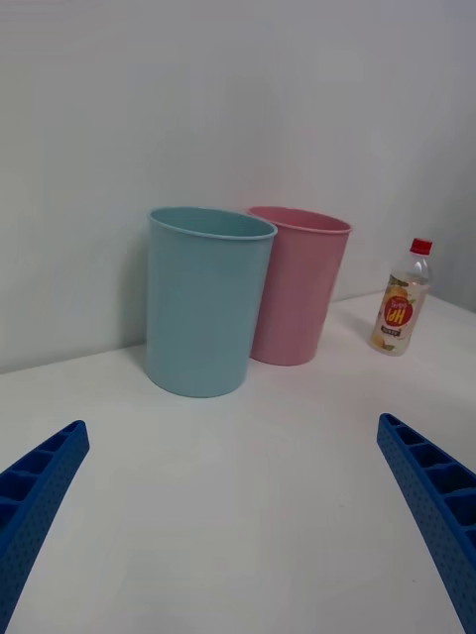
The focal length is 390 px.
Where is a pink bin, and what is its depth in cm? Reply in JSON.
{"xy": [304, 263], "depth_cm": 52.6}
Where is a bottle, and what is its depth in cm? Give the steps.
Pixel: (409, 284)
Opposite edges: (385, 353), (423, 239)
Size in pixels = √((423 - 385)² + (353 - 239)²) = 120 px
Real size ≈ 20.3 cm
Distance = focal length × real size / size in pixels = 390 × 20.3 / 120 = 66.0 cm
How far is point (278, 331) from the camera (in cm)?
56.7
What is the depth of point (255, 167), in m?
0.609
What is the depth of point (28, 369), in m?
0.497
